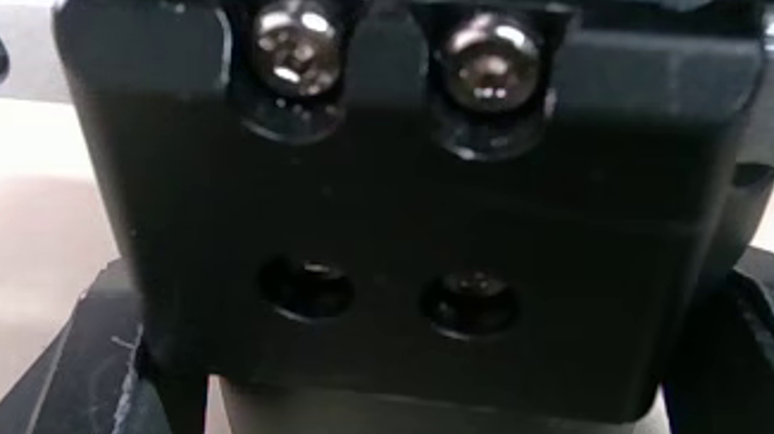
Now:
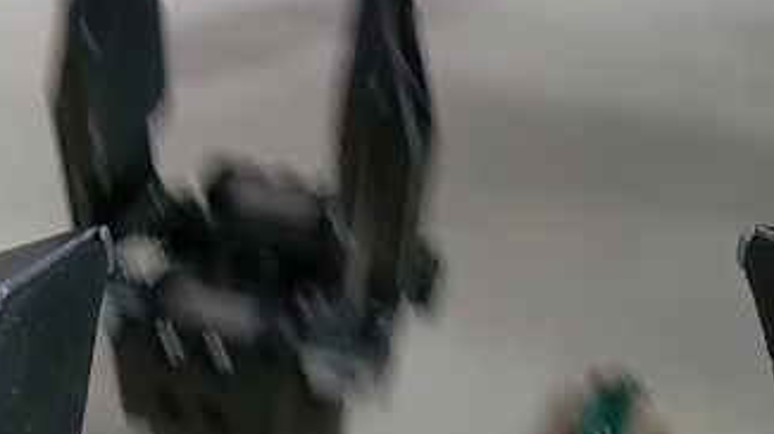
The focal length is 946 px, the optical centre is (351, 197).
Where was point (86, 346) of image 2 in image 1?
on the gripper
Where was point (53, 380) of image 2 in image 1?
on the gripper
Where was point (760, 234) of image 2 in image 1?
on the gripper
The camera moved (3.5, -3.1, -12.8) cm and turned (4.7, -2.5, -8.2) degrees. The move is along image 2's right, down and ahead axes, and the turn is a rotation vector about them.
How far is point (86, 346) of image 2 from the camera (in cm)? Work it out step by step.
In image 1: it moves with the camera, so can't triangulate
Depth ≈ 9.4 cm
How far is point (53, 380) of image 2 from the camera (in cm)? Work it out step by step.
In image 1: it moves with the camera, so can't triangulate
Depth ≈ 8.4 cm
